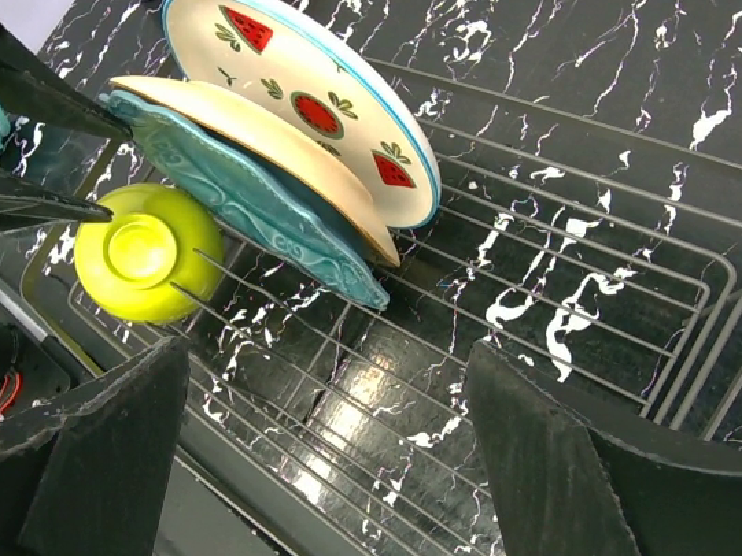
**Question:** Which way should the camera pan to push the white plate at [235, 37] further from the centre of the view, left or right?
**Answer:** Right.

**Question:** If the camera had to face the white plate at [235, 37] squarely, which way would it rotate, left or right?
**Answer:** Left.

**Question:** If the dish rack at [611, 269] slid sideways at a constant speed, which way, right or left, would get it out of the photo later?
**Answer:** Left.

